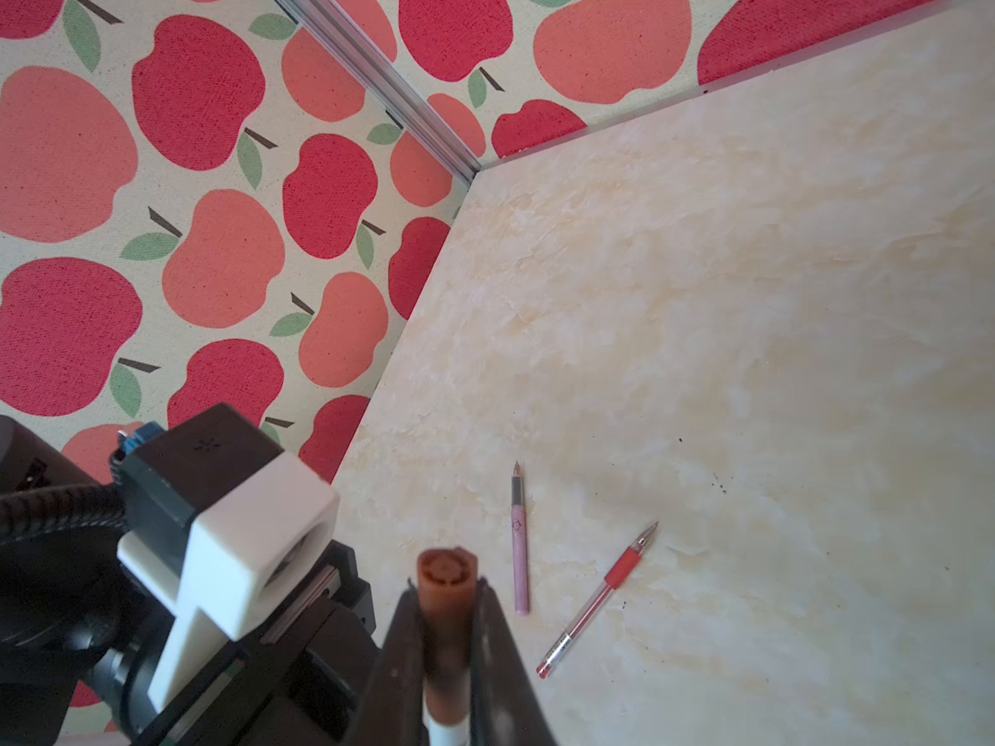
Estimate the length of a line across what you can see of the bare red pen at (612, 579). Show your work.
Physical size ≈ 13.9 cm
Opposite edges: (539, 675), (657, 523)
Size in pixels = √((657 - 539)² + (675 - 523)²) = 192 px
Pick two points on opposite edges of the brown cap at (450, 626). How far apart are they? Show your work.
Physical size ≈ 3.8 cm
Opposite edges: (446, 549), (456, 723)
Size in pixels = √((456 - 446)² + (723 - 549)²) = 174 px
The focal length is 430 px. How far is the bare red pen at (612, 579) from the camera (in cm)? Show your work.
Distance from the camera = focal length · physical size / size in pixels = 430 · 13.9 / 192 = 31.1 cm
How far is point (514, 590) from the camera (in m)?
0.363
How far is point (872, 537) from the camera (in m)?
0.229
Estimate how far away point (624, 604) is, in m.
0.303
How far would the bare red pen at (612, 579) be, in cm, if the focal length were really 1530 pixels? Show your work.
Distance from the camera = focal length · physical size / size in pixels = 1530 · 13.9 / 192 = 110.8 cm
